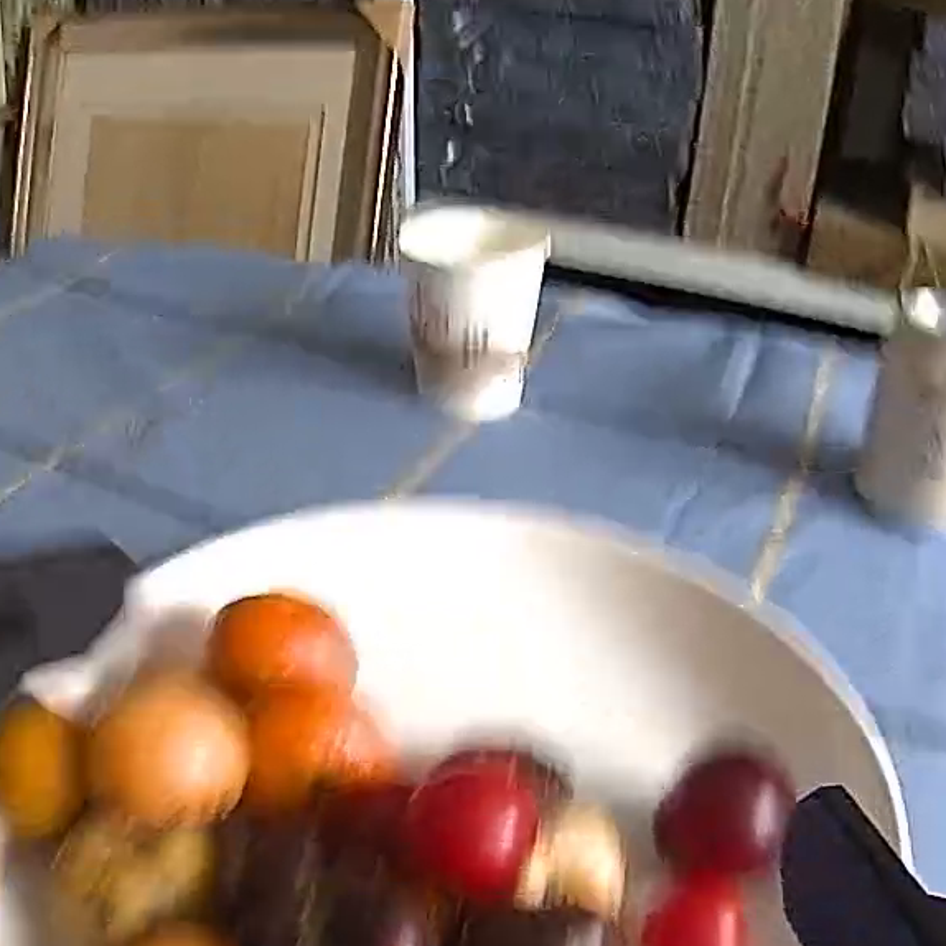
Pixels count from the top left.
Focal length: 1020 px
In image terms, the vertical direction the bowl at [571, 638] must move to reach the red tomato at [470, 823] is down.
Vertical direction in the photo, the bowl at [571, 638] to the red fruit at [725, 816]: down.
the depth move for the bowl at [571, 638] to reach the red tomato at [470, 823], relative to the camera, is closer
The side of the image the red tomato at [470, 823] must move toward to reach the red fruit at [725, 816] is the right.
Since the bowl at [571, 638] won't move, the red fruit at [725, 816] must go to the left in the image to meet it.
